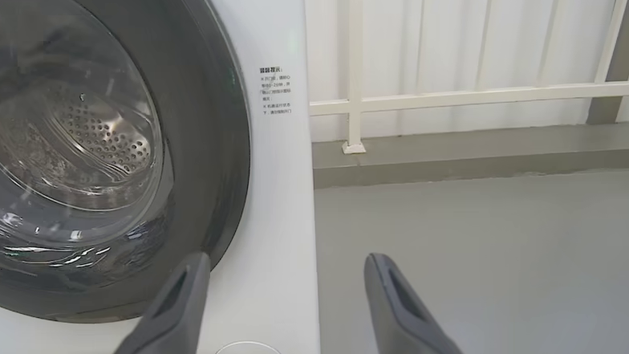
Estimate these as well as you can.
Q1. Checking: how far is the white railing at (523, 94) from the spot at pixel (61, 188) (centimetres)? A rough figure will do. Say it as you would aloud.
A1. One hundred twenty-four centimetres

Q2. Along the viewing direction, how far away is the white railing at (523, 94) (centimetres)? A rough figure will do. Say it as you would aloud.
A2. One hundred twenty-five centimetres

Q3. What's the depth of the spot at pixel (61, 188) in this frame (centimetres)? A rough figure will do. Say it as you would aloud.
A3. Forty-six centimetres

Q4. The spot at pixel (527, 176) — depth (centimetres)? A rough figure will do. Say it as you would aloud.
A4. One hundred twenty-four centimetres

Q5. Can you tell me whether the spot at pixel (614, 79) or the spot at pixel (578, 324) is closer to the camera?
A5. The spot at pixel (578, 324)

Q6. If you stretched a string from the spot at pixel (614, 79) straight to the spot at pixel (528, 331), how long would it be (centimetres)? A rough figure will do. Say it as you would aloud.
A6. Ninety-five centimetres

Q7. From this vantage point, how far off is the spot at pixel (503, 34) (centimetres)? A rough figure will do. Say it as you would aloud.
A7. One hundred twenty-one centimetres

